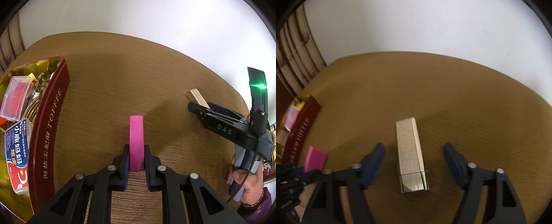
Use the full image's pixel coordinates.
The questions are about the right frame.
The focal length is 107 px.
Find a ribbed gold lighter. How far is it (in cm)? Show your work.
Pixel: (409, 155)
Edges: (397, 157), (422, 153)
Span in the image = √((422 - 397)² + (157 - 153)²) = 25 px
Actual span ≈ 2.6 cm
Depth = focal length × actual span / span in the image = 107 × 2.6 / 25 = 11.1 cm
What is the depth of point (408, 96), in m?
0.177
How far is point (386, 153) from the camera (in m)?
0.127
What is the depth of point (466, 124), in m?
0.134
